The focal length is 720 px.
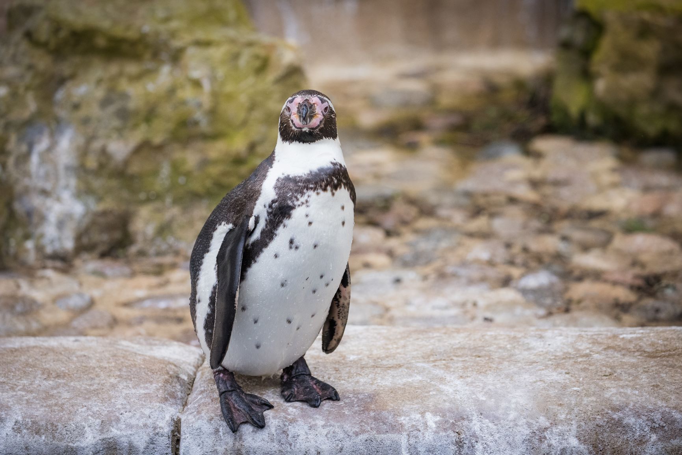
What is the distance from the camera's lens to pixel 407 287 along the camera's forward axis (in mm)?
3887

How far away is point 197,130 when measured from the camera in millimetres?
4477

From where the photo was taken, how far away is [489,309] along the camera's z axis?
3.57m

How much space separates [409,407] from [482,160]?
149 inches

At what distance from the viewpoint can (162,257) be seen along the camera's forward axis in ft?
14.1

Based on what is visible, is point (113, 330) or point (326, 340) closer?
point (326, 340)

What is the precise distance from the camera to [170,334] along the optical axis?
3342mm

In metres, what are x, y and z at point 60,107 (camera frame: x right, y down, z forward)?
(-1.72, -0.74, 4.38)

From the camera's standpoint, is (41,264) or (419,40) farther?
(419,40)

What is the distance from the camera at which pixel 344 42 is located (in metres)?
8.71

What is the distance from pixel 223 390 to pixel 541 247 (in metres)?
2.63

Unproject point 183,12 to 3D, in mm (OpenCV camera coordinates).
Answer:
(-1027, -1398, 4668)

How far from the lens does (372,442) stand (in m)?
2.07

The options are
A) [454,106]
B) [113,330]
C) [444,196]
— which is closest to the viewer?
[113,330]

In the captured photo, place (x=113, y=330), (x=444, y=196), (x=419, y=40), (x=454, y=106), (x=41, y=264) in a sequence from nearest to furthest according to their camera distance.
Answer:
(x=113, y=330)
(x=41, y=264)
(x=444, y=196)
(x=454, y=106)
(x=419, y=40)

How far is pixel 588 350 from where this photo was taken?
2506mm

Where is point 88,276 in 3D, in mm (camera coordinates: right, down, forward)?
(-1415, 277, 4012)

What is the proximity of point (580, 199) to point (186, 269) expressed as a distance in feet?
8.90

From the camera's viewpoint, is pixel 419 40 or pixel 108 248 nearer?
pixel 108 248

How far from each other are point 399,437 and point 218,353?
581 millimetres

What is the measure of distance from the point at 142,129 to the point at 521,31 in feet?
18.3

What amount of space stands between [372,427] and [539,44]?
7.31 meters

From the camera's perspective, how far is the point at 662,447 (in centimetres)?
205
